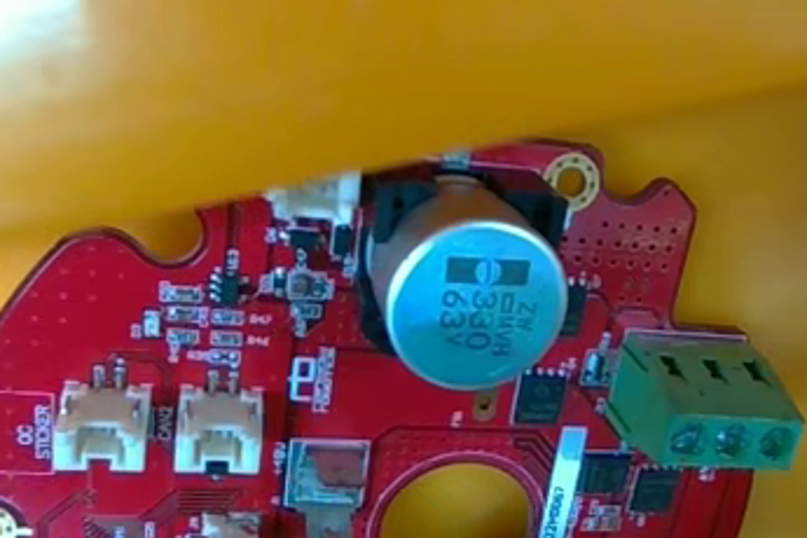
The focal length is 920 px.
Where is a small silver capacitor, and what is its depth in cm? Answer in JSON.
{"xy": [461, 284], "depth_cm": 7.6}
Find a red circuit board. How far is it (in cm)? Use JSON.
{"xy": [104, 300], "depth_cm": 8.7}
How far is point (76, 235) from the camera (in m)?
0.085
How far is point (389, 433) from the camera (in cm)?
9.9
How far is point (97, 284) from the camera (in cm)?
8.6
